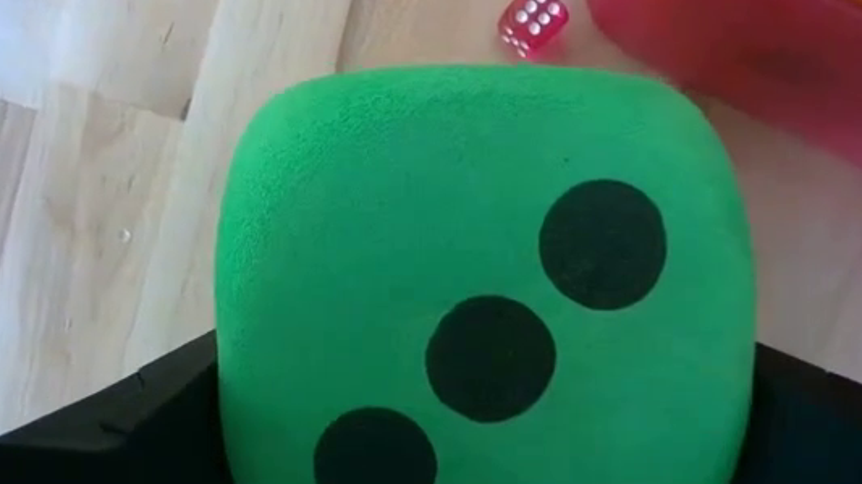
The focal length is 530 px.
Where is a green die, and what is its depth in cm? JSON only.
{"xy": [487, 288], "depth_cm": 6.9}
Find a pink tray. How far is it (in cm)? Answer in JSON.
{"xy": [746, 33], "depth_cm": 10.3}
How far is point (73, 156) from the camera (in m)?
0.15
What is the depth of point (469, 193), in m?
0.07
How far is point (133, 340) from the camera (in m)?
0.15
